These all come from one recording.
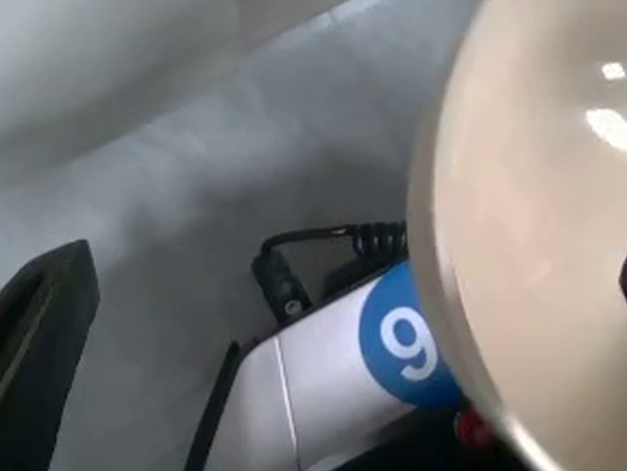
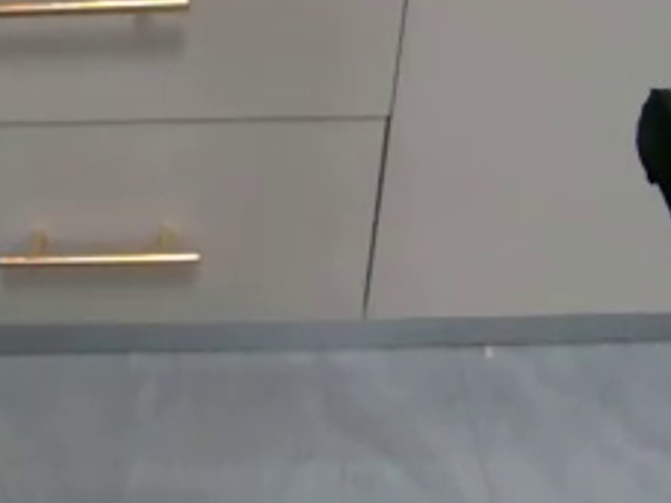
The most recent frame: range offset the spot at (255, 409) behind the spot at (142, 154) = 8 in
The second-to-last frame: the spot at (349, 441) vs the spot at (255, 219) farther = the spot at (255, 219)
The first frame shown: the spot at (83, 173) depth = 26 in
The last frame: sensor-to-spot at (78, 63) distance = 21 in
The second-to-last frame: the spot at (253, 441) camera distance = 17 in
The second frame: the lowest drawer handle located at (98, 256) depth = 26 in
